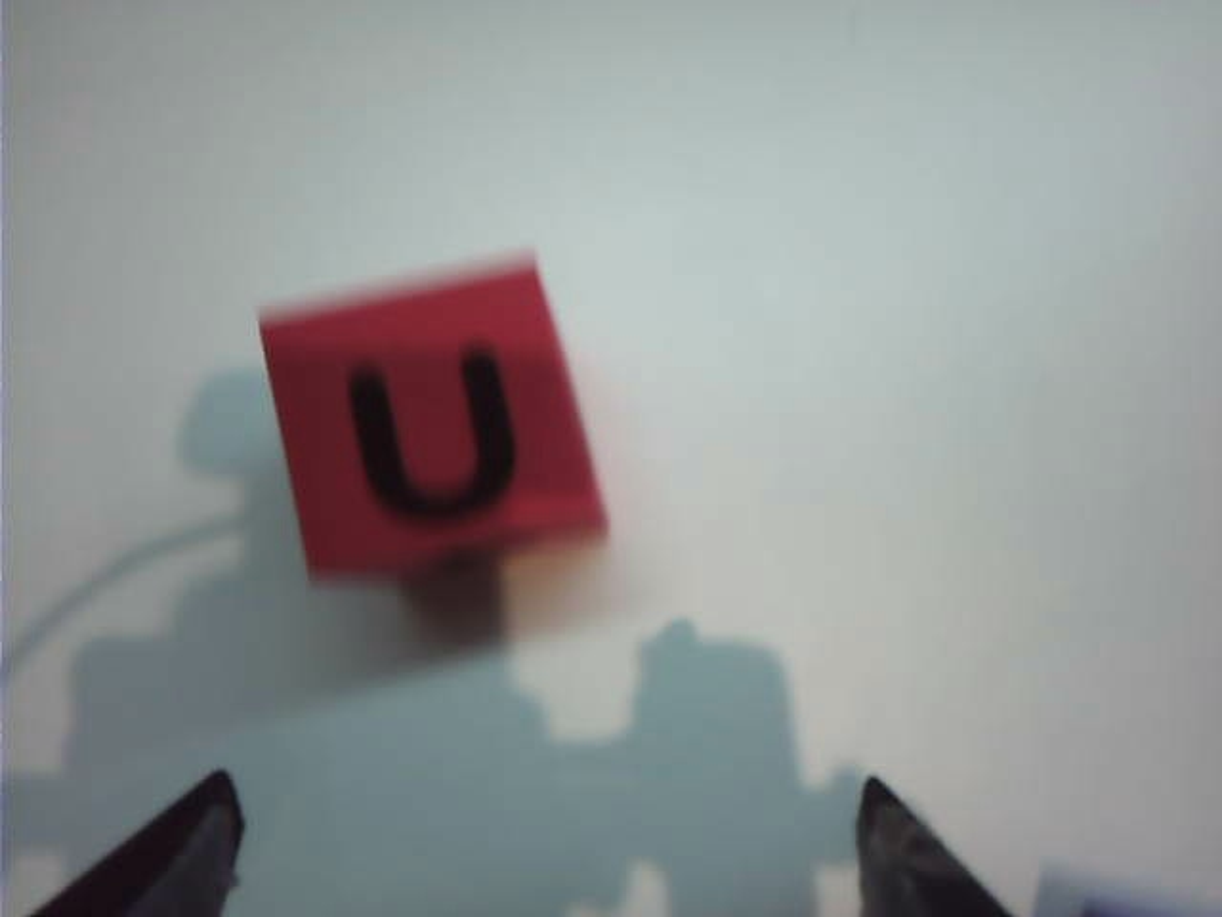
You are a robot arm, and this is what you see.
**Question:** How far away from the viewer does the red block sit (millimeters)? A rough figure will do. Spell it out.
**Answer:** one hundred fifty millimetres

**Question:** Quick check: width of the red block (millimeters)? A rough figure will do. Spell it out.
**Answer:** fifty millimetres

